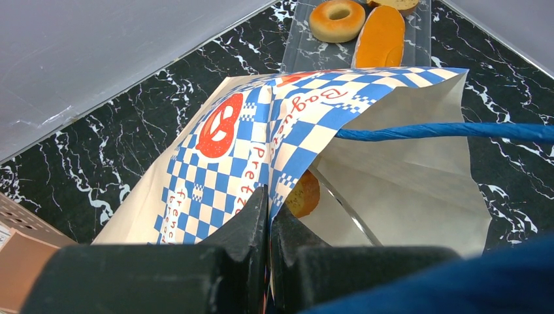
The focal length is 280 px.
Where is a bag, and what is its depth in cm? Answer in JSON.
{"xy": [259, 133], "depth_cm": 15.3}
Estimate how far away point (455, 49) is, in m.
0.488
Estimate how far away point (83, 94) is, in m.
0.507
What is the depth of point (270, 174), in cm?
13.4
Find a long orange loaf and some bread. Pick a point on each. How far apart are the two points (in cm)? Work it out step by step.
Long orange loaf: at (379, 45), depth ≈ 44.5 cm
Bread: at (337, 16), depth ≈ 50.2 cm
Gap in the image plane ≈ 9.2 cm
Depth gap = 50.2 − 44.5 = 5.7 cm
Total distance = √(gap in the image plane² + depth gap²) = √(9.2² + 5.7²) = 10.8 cm
